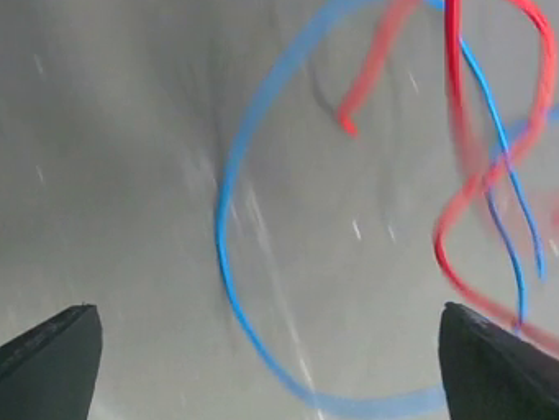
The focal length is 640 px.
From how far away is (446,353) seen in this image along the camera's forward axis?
0.14 meters

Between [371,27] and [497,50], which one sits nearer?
[371,27]

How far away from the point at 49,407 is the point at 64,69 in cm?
8.9

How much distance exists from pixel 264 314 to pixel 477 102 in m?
0.11

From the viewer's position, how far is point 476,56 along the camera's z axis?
233 millimetres

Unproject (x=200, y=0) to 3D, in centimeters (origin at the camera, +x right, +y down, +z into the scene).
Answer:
(-2.2, -5.7, 17.8)

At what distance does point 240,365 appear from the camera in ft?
0.71

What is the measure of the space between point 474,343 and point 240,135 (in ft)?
0.33

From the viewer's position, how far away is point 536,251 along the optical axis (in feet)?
0.92

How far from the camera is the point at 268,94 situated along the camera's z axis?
19.6cm

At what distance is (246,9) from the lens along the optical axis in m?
0.18

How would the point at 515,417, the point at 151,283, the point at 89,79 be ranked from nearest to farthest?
the point at 515,417 → the point at 89,79 → the point at 151,283

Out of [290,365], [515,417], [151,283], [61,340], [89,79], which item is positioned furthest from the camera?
[290,365]

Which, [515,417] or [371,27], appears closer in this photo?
[515,417]

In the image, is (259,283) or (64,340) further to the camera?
(259,283)

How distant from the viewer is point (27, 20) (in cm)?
15.7

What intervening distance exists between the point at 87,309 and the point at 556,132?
0.21 meters

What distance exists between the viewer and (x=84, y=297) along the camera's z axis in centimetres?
18.3

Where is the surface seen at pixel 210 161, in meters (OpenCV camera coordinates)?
(-0.021, -0.014, 0.192)

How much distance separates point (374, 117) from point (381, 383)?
4.21 inches

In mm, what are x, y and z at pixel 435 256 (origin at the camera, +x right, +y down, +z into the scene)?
(60, 18, 250)

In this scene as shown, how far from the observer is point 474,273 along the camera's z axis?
264 millimetres

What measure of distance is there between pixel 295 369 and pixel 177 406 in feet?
0.15
